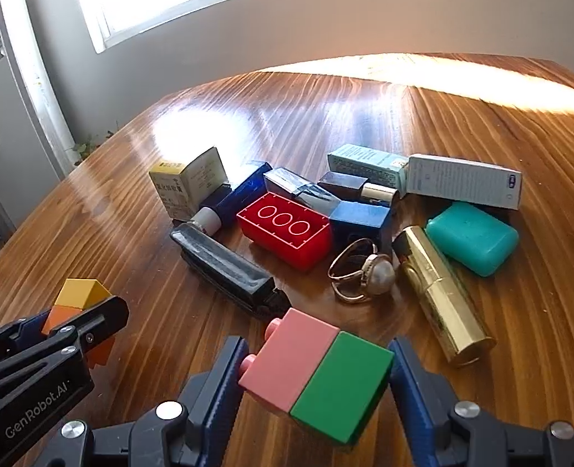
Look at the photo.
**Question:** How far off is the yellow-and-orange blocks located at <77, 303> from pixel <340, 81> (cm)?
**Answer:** It's about 50.5 cm.

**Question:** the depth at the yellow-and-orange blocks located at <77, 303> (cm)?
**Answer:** Roughly 15.7 cm.

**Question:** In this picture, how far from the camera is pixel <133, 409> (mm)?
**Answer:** About 156 mm from the camera.

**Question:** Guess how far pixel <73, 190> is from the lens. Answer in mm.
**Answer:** The camera is 454 mm from pixel <73, 190>.

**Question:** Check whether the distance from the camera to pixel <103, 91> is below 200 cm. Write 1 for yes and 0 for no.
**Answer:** 1

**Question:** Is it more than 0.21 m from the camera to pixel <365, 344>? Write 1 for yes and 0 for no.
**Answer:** 0

